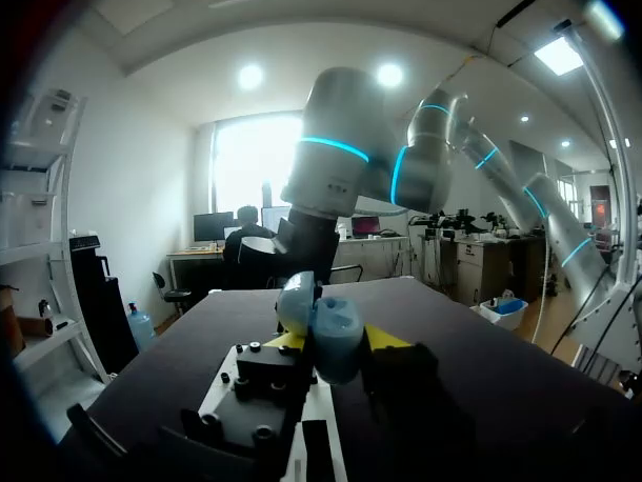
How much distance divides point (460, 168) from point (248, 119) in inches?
127.20

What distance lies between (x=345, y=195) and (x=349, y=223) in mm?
2603

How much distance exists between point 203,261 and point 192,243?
565 mm

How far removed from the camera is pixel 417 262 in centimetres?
272.2

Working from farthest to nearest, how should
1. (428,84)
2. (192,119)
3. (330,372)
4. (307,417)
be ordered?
(192,119), (428,84), (307,417), (330,372)

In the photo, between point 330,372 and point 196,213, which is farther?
point 196,213

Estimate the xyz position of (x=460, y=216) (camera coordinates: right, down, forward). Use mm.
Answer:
(1278, -233, 1743)

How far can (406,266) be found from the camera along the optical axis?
273.1 centimetres

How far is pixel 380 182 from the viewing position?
280mm

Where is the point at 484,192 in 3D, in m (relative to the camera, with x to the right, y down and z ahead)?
(2.603, -0.801, 2.780)

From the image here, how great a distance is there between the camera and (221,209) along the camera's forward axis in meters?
2.825

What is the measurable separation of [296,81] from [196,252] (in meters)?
2.181

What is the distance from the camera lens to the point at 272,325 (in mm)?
431

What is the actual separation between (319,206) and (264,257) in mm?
82

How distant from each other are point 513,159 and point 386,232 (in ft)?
9.281

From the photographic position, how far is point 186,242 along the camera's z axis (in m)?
2.600

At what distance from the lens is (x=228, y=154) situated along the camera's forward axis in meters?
2.751

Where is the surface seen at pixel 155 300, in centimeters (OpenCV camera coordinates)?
(-181.5, 63.2, 184.8)

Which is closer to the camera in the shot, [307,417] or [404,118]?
[307,417]

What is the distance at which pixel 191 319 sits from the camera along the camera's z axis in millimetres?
450

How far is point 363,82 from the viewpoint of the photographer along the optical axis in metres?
0.209

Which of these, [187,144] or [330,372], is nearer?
[330,372]

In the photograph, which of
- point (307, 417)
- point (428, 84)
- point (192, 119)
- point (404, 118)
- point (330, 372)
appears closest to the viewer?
point (330, 372)
